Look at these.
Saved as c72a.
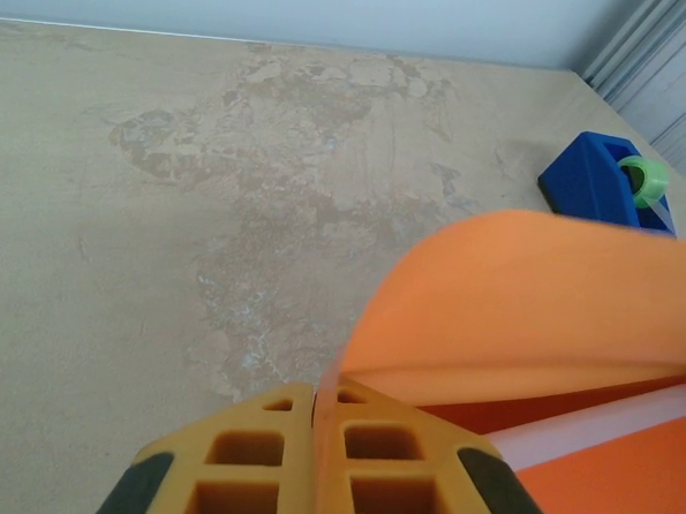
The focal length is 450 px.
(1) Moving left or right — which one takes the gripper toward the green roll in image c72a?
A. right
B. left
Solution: A
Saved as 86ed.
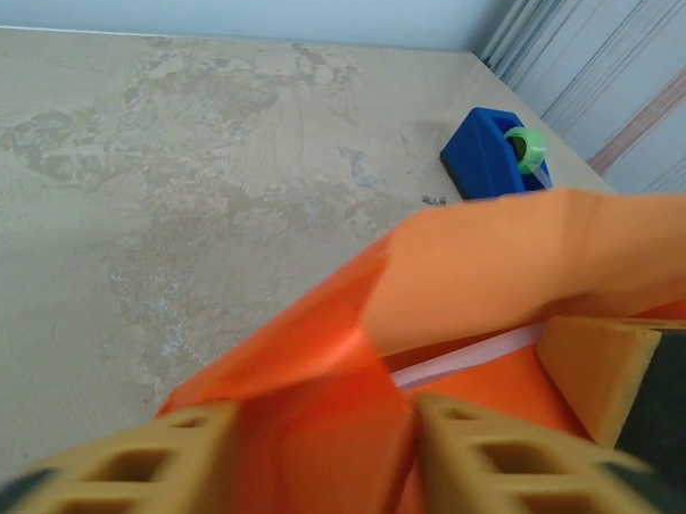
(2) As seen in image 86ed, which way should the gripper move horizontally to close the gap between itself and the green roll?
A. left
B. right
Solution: B
